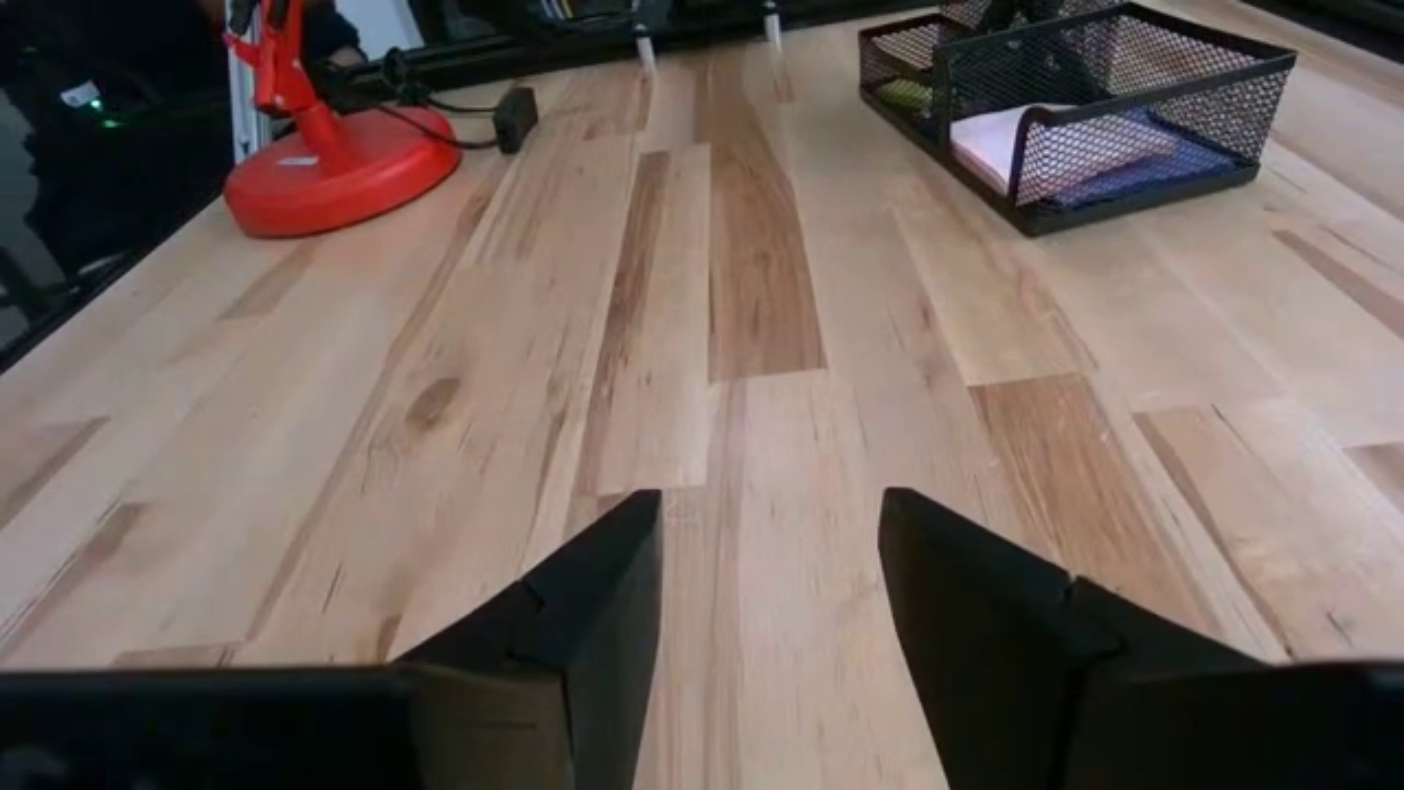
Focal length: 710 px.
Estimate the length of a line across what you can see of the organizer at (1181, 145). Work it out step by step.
Physical size ≈ 18.3 cm
Edges: (885, 117), (1273, 117)
Size in the image = 1273 − 885 = 388 px
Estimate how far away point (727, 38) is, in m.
0.598
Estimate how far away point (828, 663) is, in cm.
17.2
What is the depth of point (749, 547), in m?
0.203
